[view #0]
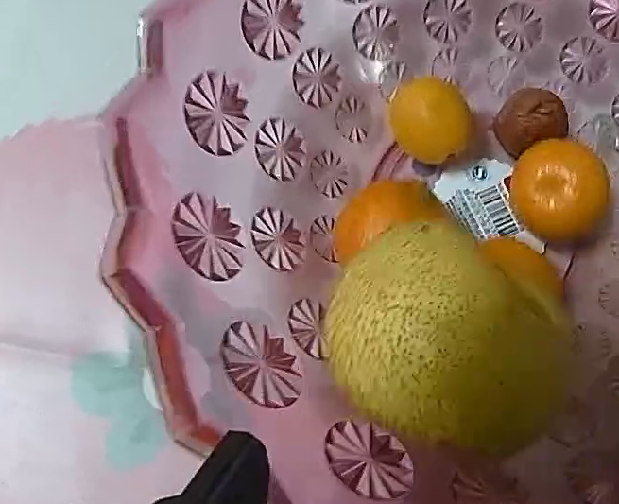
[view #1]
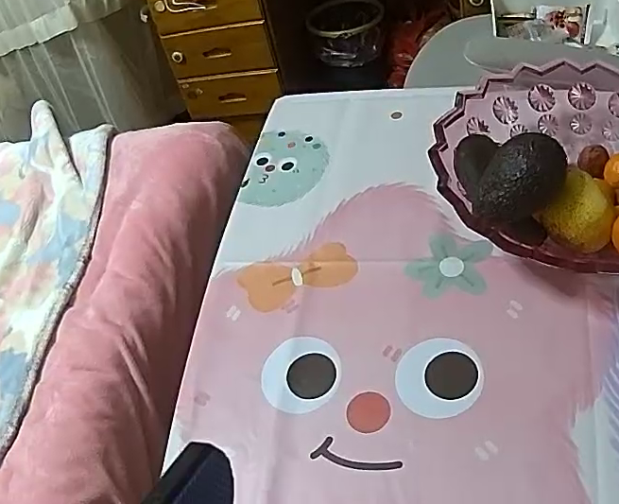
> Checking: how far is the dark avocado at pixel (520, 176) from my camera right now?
About 39.6 cm
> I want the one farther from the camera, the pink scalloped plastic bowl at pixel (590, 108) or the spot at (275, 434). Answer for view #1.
The pink scalloped plastic bowl at pixel (590, 108)
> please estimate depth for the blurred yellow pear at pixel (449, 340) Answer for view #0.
About 14.6 cm
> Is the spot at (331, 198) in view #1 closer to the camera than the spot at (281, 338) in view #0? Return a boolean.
False
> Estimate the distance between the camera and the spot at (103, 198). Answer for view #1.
About 90.4 cm
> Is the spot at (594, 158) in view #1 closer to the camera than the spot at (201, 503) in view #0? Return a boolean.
False
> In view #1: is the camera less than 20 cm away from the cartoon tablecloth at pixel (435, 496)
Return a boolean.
False
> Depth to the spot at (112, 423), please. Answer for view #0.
About 21.0 cm
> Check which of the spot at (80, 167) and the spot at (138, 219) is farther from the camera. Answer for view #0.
The spot at (80, 167)
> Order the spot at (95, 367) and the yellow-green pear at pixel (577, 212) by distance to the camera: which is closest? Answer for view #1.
The yellow-green pear at pixel (577, 212)
